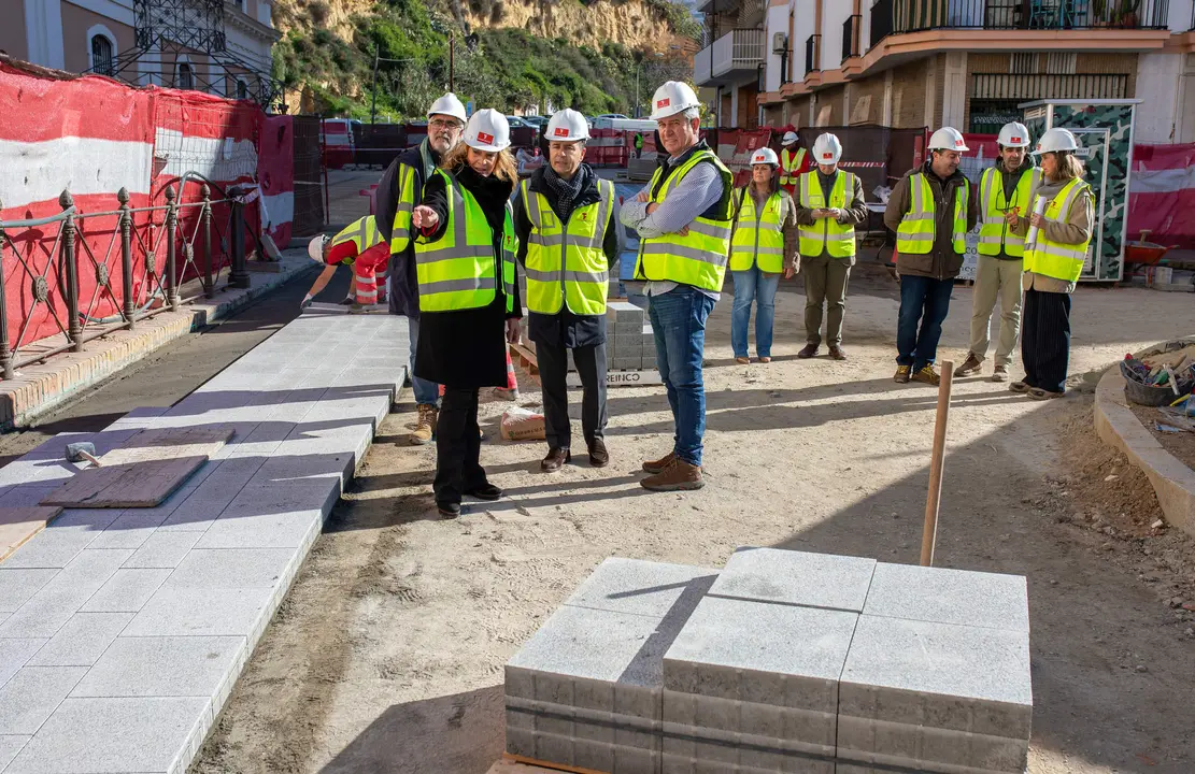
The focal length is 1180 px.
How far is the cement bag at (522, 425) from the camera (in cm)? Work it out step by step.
Edges: (500, 424), (544, 424)
True size ≈ 29.0 cm
Size in pixels = 544 − 500 = 44 px
Distance = focal length × true size ÷ size in pixels = 1180 × 29.0 ÷ 44 = 777.7 cm
